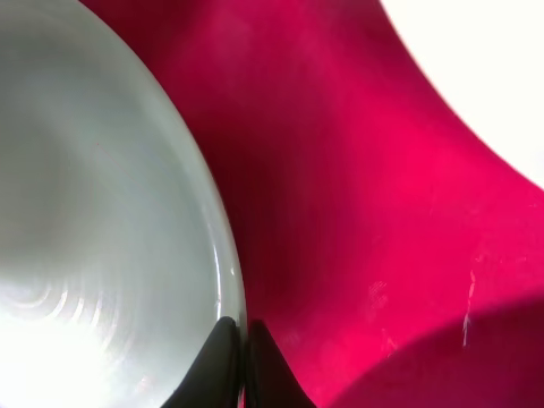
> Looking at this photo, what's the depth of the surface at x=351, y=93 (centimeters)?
9.2 cm, roughly.
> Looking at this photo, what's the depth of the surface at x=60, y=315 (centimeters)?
12.5 cm, roughly.
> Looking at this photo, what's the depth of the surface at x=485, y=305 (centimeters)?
9.4 cm, roughly.
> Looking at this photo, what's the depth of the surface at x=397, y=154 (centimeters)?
9.2 cm, roughly.
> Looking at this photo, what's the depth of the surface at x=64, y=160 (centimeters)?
11.4 cm, roughly.
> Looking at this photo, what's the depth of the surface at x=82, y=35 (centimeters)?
10.3 cm, roughly.
